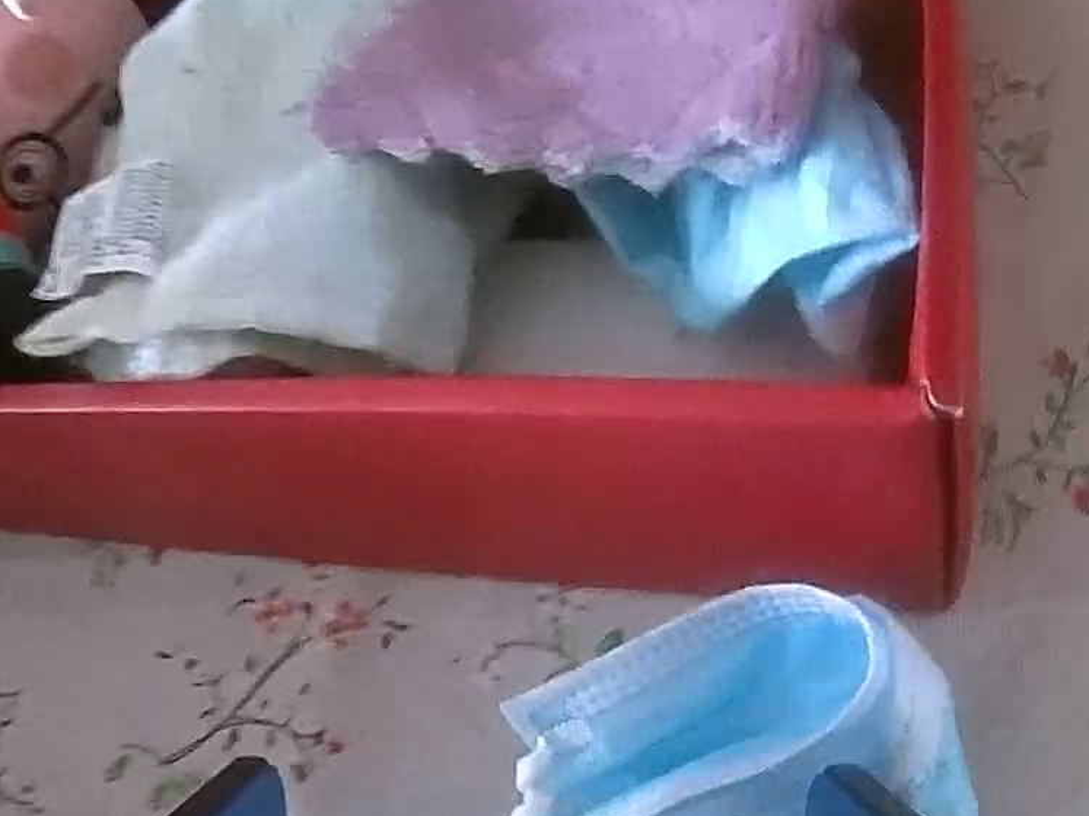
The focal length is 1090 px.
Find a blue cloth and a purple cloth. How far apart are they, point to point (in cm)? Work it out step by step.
Blue cloth: at (770, 233), depth ≈ 15.7 cm
Purple cloth: at (624, 29), depth ≈ 17.6 cm
Difference across the image ≈ 4.7 cm
Depth difference = 17.6 - 15.7 = 1.9 cm
Straight-line distance = sqrt(difference across the image^2 + depth difference^2) = sqrt(4.7^2 + 1.9^2) = 5.1 cm
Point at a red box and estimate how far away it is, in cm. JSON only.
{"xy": [388, 467], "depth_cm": 16.8}
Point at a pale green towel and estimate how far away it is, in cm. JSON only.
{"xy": [271, 219], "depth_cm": 17.8}
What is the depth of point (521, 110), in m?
0.174
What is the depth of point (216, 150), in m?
0.203
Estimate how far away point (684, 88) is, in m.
0.160
